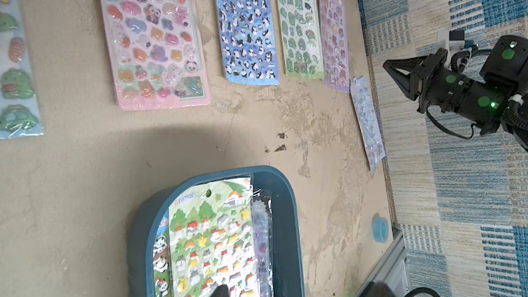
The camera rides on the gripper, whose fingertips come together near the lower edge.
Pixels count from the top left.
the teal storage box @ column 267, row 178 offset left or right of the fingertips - 4.0 cm left
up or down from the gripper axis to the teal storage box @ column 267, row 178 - down
